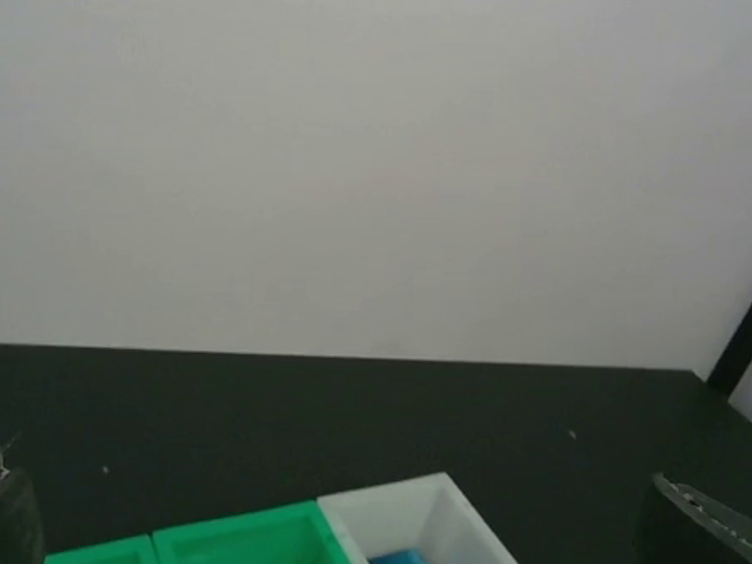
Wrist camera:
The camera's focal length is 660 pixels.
alignment offset from the gripper's centerline to the green bin at (219, 556) (cm) ... 8.4 to the left; 29.1 down
remaining stroke from the fingertips to the green bin at (219, 556) (cm) ... 25.6
